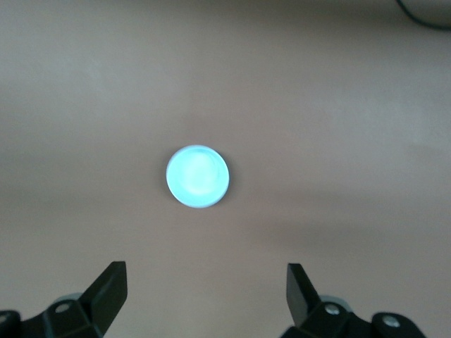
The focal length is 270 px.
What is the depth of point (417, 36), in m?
0.529
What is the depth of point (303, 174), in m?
0.571
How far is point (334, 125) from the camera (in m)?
0.555
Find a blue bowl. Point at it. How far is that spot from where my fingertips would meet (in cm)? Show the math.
Where the fingertips would meet: pixel (209, 269), depth ≈ 16.4 cm
Blue bowl: pixel (198, 176), depth ≈ 56.0 cm
Forward = object depth − fingertip depth = 56.0 − 16.4 = 39.6 cm
Right of the fingertips ≈ -4.8 cm
Down from the fingertips ≈ -4.7 cm
Total distance = √(forward² + right² + down²) = √(39.6² + (-4.8)² + (-4.7)²) = 40.2 cm
